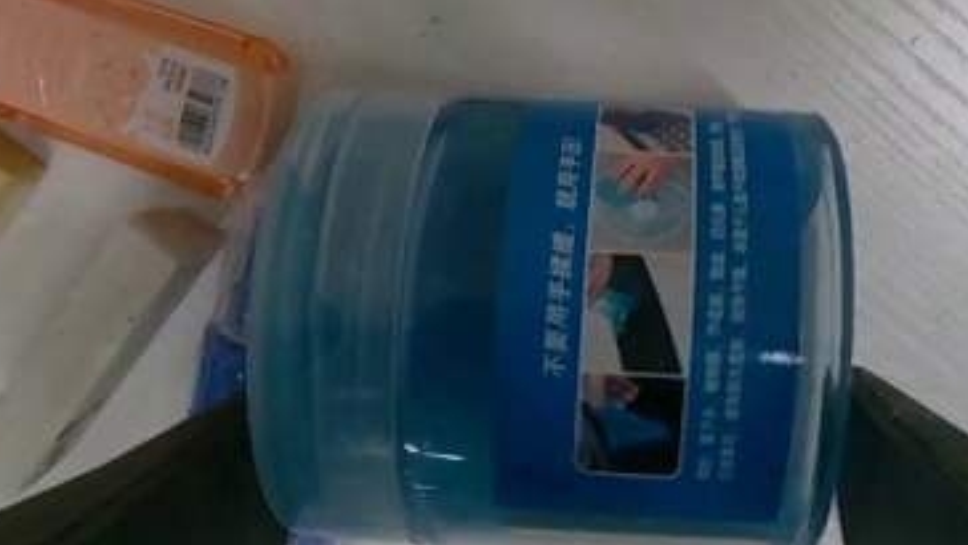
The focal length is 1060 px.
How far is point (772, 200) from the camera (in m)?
0.13
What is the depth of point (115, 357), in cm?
17.5
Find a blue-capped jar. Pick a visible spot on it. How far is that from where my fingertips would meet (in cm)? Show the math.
Where the fingertips would meet: at (563, 393), depth ≈ 14.9 cm
Blue-capped jar: at (551, 328), depth ≈ 12.2 cm
Ahead = object depth − fingertip depth = 12.2 − 14.9 = -2.7 cm
Right of the fingertips ≈ 0.0 cm
Down from the fingertips ≈ -1.1 cm
Total distance = √(ahead² + right² + down²) = √((-2.7)² + 0.0² + (-1.1)²) = 2.9 cm
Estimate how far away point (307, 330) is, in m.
0.12
